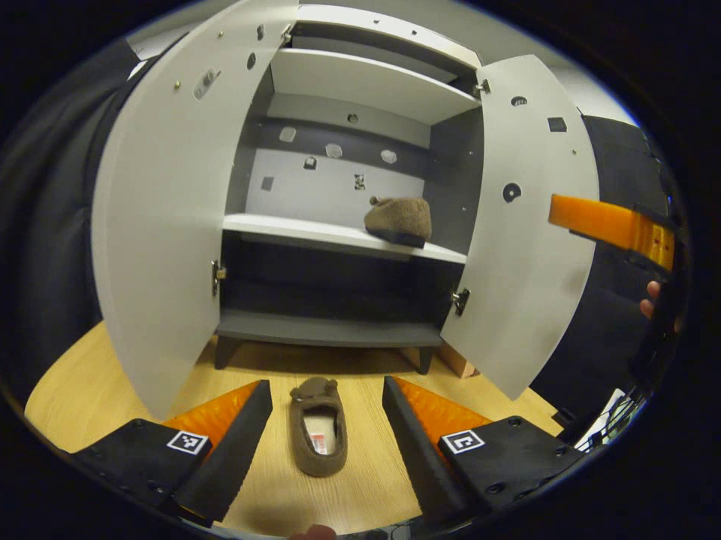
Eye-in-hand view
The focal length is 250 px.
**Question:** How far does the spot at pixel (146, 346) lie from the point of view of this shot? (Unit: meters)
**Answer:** 0.143 meters

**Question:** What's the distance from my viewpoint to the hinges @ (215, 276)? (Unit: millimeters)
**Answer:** 332 millimeters

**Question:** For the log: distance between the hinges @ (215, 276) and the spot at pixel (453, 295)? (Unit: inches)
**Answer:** 17.8 inches

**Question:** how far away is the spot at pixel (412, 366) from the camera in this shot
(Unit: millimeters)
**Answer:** 540 millimeters

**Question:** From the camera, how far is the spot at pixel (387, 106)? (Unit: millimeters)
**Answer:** 526 millimeters

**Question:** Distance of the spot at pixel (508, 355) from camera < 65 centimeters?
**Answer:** yep

